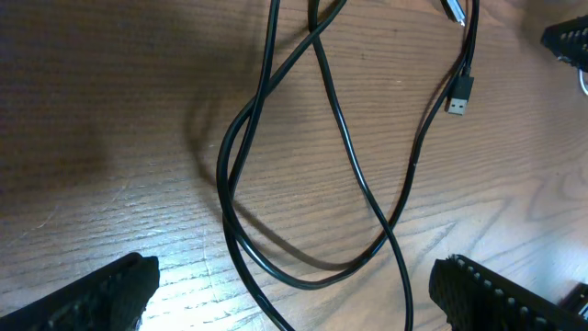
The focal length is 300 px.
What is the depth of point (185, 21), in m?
0.14
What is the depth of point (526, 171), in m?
0.35
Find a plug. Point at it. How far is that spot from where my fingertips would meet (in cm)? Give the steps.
Where the fingertips would meet: at (293, 271), depth ~ 9.5 cm
Plug: at (460, 92), depth ~ 24.9 cm
Forward = object depth - fingertip depth = 24.9 - 9.5 = 15.4 cm
Right of the fingertips ~ 13.9 cm
Down from the fingertips ~ -9.5 cm
Straight-line distance = sqrt(forward**2 + right**2 + down**2) = sqrt(15.4**2 + 13.9**2 + (-9.5)**2) = 22.8 cm
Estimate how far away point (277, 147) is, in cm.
16.8
